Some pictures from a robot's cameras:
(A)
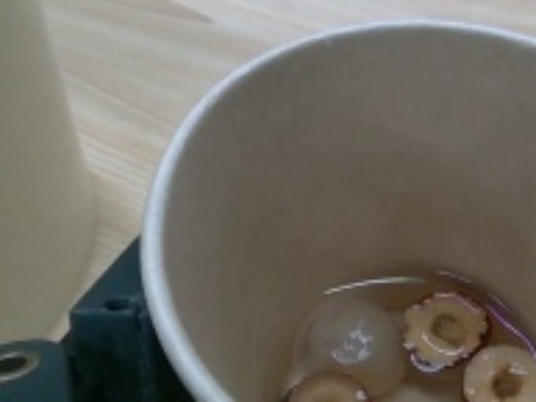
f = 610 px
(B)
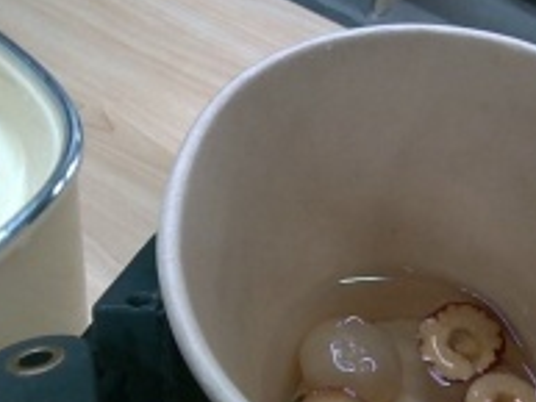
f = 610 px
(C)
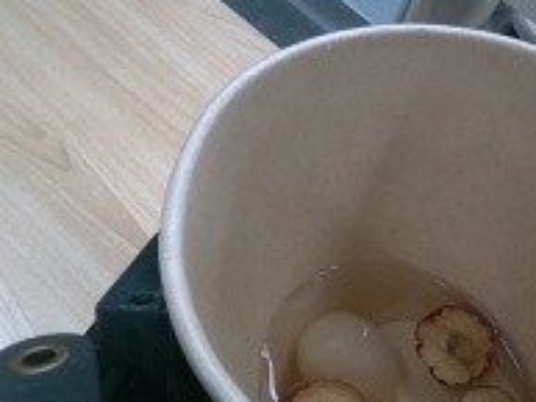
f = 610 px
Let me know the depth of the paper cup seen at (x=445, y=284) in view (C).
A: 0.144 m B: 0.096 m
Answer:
A
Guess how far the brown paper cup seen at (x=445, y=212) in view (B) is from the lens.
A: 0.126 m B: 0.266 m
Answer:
A
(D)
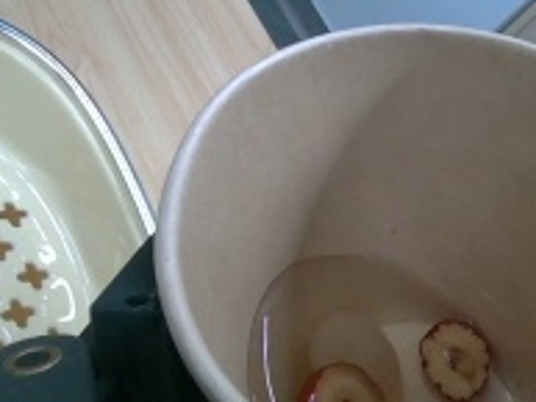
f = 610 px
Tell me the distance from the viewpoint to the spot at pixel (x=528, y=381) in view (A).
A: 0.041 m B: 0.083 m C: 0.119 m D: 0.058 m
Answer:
C
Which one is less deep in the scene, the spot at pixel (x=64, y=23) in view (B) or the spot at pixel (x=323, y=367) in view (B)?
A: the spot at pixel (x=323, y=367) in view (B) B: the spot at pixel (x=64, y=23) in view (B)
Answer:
A
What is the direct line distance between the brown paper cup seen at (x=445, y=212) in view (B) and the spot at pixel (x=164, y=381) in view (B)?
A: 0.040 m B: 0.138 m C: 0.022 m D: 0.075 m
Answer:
D
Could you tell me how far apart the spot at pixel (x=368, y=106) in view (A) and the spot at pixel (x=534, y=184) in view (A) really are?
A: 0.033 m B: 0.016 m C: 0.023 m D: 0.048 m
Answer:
A
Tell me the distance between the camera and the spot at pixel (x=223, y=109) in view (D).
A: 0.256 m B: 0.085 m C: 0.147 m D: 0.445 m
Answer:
B
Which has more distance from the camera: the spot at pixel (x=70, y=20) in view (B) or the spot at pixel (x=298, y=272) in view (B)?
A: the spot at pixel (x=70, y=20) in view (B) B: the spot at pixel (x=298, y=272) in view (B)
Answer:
A
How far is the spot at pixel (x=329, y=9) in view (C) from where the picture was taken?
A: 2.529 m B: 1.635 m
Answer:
B
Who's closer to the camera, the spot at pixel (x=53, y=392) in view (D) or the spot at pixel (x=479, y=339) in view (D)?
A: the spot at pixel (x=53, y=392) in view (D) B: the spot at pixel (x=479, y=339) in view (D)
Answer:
A
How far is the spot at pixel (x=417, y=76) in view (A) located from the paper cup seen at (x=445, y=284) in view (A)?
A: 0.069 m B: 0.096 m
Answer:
A
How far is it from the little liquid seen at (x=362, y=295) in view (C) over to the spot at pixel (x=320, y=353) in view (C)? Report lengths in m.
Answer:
0.022 m
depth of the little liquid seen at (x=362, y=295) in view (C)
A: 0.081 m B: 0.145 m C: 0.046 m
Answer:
B
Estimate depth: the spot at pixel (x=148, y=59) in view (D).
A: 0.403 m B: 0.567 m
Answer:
A
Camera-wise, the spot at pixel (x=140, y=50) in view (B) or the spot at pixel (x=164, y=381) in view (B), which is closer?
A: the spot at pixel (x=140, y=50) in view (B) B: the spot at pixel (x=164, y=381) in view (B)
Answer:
B
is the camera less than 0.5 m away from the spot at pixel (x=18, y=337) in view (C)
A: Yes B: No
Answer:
A
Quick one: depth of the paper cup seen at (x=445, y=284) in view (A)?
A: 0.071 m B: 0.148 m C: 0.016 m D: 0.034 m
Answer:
B
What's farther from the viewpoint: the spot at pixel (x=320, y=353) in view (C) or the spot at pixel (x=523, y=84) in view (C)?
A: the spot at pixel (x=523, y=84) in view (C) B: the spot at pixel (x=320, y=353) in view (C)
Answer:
B
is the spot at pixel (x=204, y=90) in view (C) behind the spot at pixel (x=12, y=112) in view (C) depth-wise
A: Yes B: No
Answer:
A
